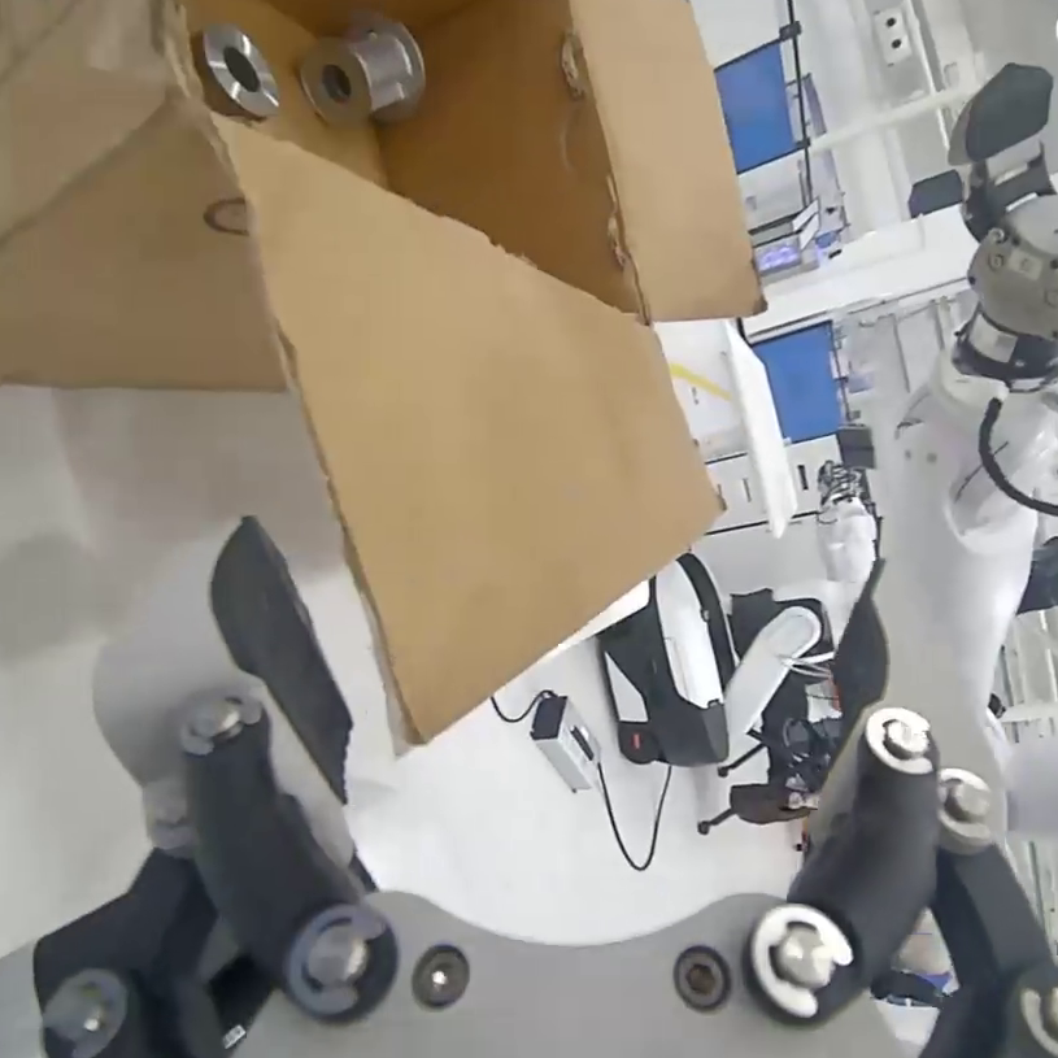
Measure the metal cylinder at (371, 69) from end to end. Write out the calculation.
True size ≈ 7.1 cm
Edge pixels: (300, 76), (422, 64)
Apparent size = √((422 − 300)² + (76 − 64)²) = 123 px
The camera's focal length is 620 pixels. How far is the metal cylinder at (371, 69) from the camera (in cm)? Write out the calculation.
Distance from the camera = focal length × true size ÷ apparent size = 620 × 7.1 ÷ 123 = 35.8 cm
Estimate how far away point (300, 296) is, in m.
0.112
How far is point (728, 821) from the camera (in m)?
2.909
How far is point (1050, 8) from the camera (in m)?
3.716
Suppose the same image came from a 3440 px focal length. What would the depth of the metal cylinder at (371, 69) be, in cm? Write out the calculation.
Distance from the camera = focal length × true size ÷ apparent size = 3440 × 7.1 ÷ 123 = 198.6 cm
